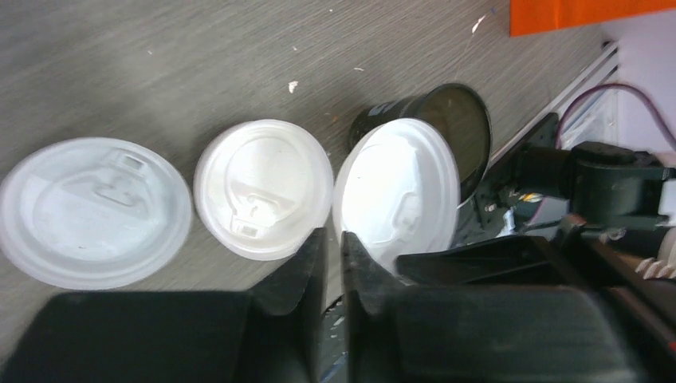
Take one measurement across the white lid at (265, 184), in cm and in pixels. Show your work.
True span ≈ 9.0 cm
Opposite edges: (213, 235), (314, 139)
Apparent span = √((314 - 213)² + (235 - 139)²) = 139 px
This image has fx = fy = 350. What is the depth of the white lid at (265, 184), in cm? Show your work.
Depth = focal length · true span / apparent span = 350 · 9.0 / 139 = 22.7 cm
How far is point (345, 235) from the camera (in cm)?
13.4
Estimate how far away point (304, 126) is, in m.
0.275
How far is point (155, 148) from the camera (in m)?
0.219
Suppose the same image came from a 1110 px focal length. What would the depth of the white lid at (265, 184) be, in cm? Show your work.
Depth = focal length · true span / apparent span = 1110 · 9.0 / 139 = 71.9 cm
